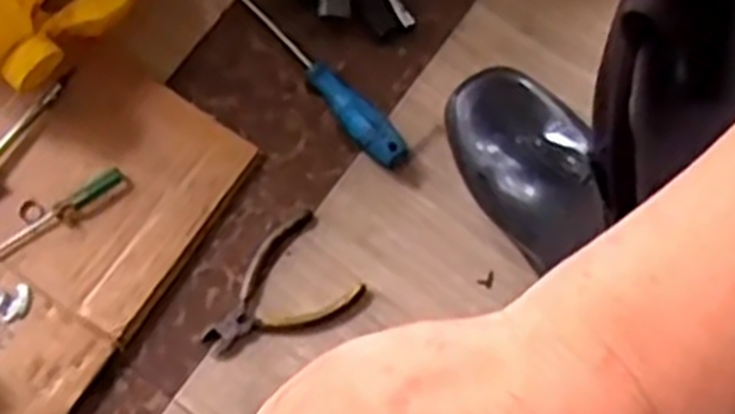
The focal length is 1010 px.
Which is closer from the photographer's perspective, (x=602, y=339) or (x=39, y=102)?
(x=602, y=339)

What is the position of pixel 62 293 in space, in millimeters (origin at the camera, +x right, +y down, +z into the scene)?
(-211, 60, 694)

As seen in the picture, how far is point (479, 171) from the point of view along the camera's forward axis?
2.359 feet

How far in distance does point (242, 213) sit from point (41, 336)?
0.16 metres

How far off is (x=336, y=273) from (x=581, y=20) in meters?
0.28

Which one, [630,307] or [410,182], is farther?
[410,182]

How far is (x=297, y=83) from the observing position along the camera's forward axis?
0.76 meters

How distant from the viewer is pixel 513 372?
243mm

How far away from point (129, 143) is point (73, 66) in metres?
0.07

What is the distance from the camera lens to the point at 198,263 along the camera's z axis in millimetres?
729

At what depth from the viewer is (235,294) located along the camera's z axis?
72.5 cm

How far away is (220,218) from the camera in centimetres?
73.5

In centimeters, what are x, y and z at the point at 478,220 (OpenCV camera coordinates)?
(8.1, 1.0, 74.7)

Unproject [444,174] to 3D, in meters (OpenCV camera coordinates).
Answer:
(0.057, -0.025, 0.752)

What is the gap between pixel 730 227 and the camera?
0.790ft

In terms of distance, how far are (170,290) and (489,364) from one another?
0.51 m

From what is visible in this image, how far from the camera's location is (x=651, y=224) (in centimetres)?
25.2

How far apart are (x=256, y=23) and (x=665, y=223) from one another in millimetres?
554

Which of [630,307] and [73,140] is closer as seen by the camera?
[630,307]

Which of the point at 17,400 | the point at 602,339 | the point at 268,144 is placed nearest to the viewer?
the point at 602,339

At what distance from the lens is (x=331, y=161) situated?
2.462 ft

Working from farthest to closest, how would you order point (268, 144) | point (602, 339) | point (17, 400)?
point (268, 144) → point (17, 400) → point (602, 339)

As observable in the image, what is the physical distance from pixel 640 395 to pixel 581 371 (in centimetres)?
1.4
